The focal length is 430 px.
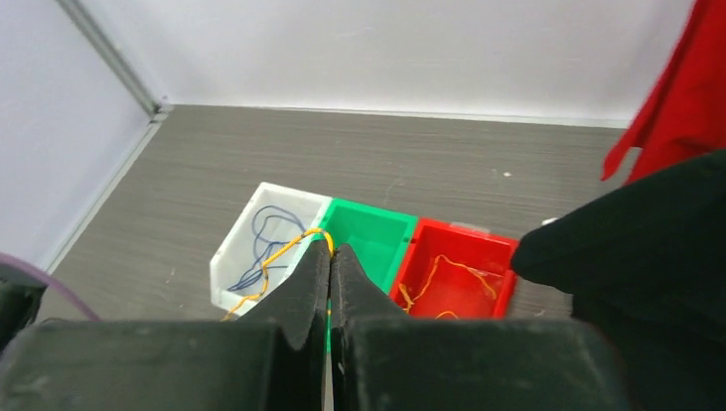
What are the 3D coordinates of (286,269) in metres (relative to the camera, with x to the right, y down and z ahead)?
(-0.111, 0.092, 0.614)

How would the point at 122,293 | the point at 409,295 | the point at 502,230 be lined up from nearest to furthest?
1. the point at 409,295
2. the point at 502,230
3. the point at 122,293

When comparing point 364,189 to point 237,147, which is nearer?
point 364,189

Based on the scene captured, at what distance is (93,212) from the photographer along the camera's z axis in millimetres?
797

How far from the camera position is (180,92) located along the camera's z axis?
0.917m

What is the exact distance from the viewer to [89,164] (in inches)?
33.73

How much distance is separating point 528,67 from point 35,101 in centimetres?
84.5

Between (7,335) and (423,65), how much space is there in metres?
0.624

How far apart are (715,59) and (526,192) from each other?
0.305m

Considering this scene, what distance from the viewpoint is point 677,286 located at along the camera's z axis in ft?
1.019

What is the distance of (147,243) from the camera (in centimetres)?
71.0

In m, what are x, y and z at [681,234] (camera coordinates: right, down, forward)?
(0.179, 0.016, 0.251)

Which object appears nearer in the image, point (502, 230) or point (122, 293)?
point (502, 230)

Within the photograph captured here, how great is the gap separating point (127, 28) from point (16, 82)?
21.8 centimetres

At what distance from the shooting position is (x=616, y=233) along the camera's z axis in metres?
0.281

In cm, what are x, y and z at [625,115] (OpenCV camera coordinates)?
(38.4, -13.2, 64.8)

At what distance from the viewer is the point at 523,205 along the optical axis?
0.603 meters

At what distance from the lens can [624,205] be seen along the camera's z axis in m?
0.268

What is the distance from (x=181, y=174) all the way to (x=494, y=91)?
0.573 m

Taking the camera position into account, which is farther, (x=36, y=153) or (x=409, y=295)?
(x=36, y=153)

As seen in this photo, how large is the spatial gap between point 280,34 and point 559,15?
0.421 metres

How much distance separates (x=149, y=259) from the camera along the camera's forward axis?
0.687m

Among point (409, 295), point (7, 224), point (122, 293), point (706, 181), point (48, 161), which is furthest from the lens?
point (48, 161)
